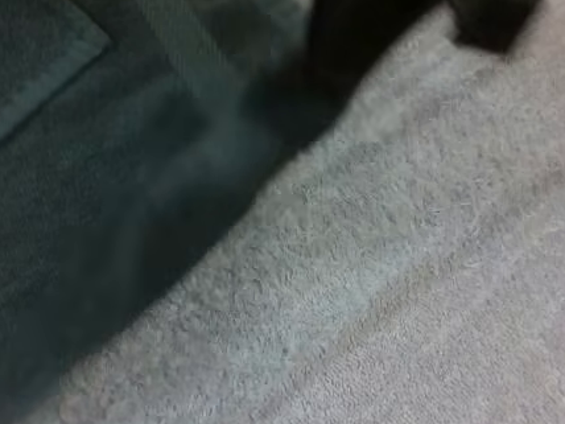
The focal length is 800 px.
The surface at (151, 12) — depth? Answer in inches. Just the number. Answer: 15.1
distance camera the towel at (5, 217)
Answer in inches. Just the number. Answer: 12.7
I need the actual distance from the surface at (304, 296) to the towel at (5, 217), not the on-screen one. Answer in inches. Just the number. Answer: 5.2
